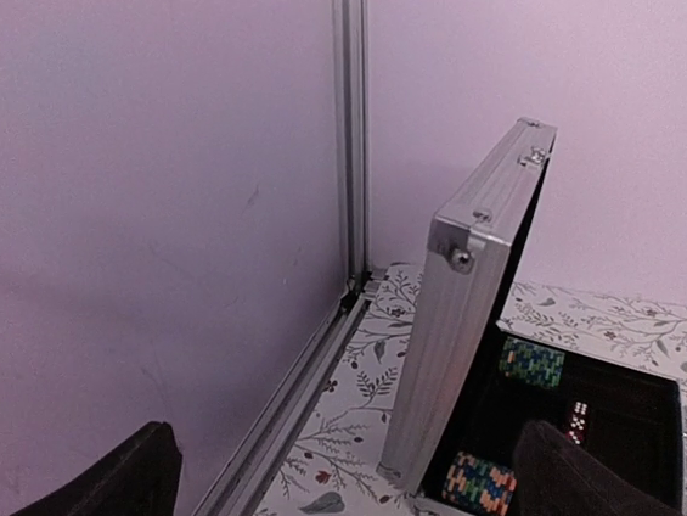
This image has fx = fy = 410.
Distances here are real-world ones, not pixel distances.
The distance separating the point at (156, 275) and the point at (232, 309) is roughly 3.8 inches.
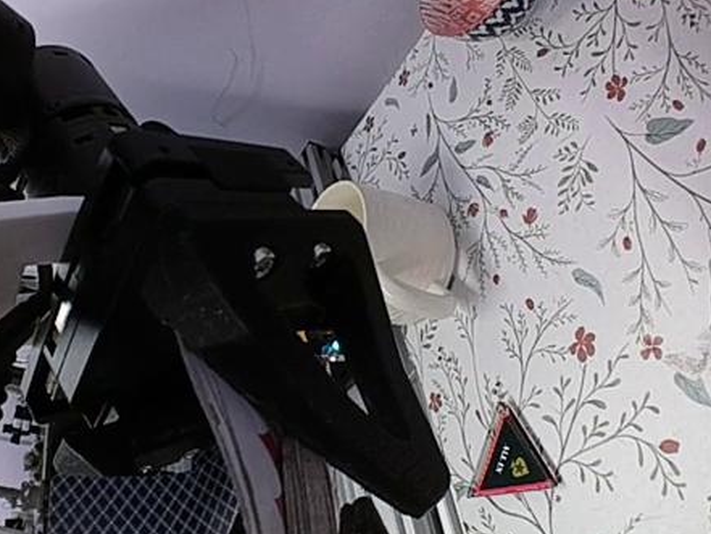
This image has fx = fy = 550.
The distance separating the point at (176, 270) and the point at (129, 363) is roughly 1.7 inches.
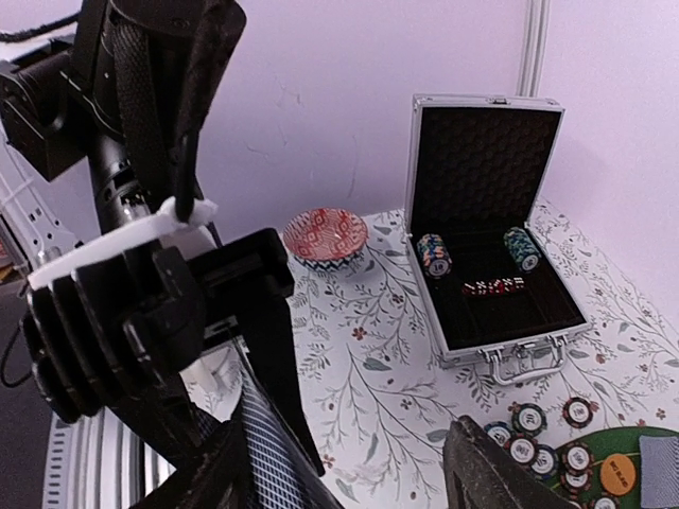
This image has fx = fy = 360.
The distance separating the point at (466, 250) and the point at (545, 51) is roughly 16.5 inches.
